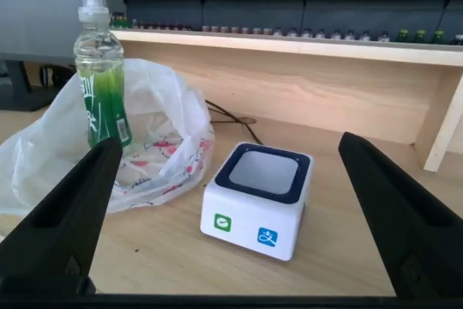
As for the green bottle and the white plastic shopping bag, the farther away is the white plastic shopping bag.
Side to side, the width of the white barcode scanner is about 9.7cm.
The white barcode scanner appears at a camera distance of 27.4cm.
